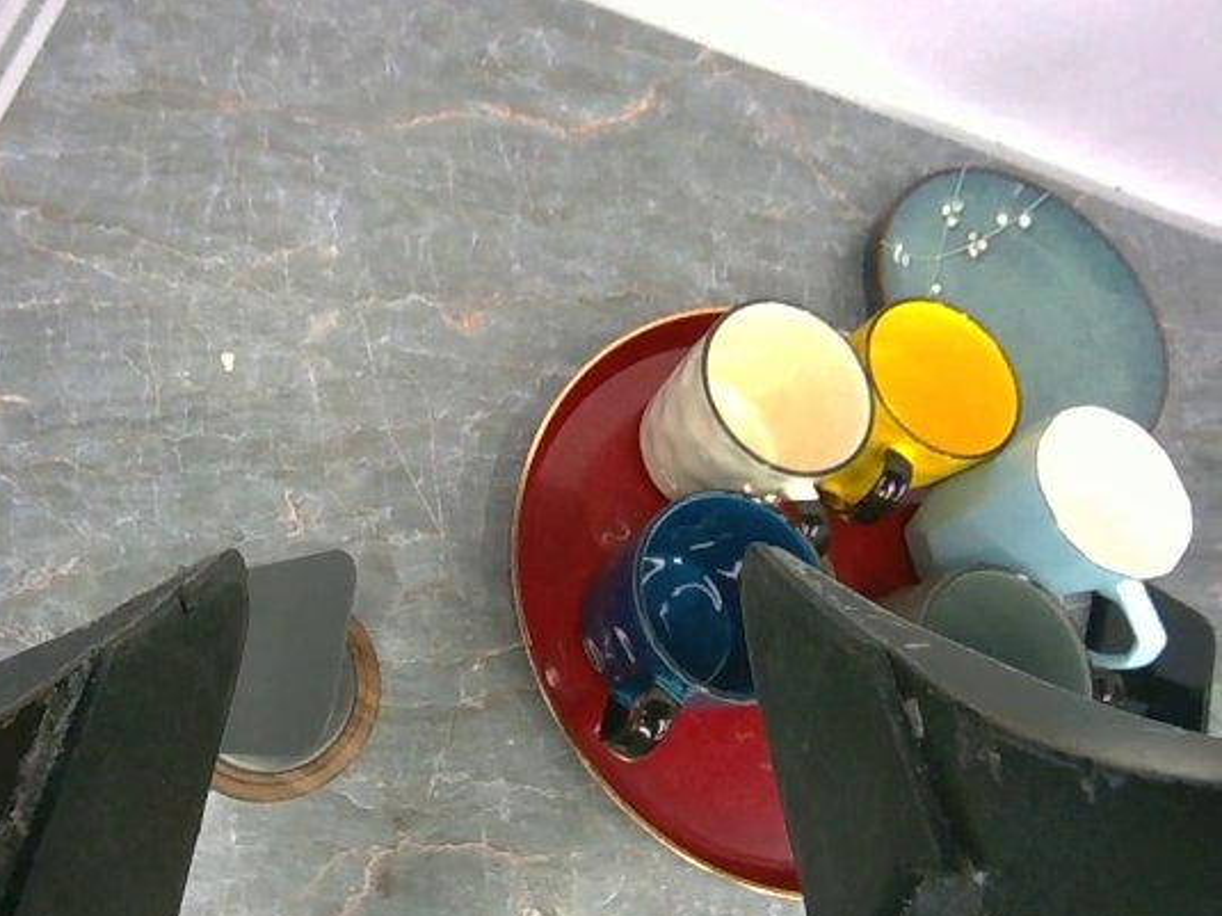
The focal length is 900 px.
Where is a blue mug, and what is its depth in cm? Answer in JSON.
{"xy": [697, 547], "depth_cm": 42.2}
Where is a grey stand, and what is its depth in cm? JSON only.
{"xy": [291, 711], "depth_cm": 28.4}
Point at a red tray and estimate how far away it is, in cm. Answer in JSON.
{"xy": [702, 796], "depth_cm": 42.0}
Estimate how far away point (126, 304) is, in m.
0.439
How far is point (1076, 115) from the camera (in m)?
0.637
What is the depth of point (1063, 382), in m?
0.566
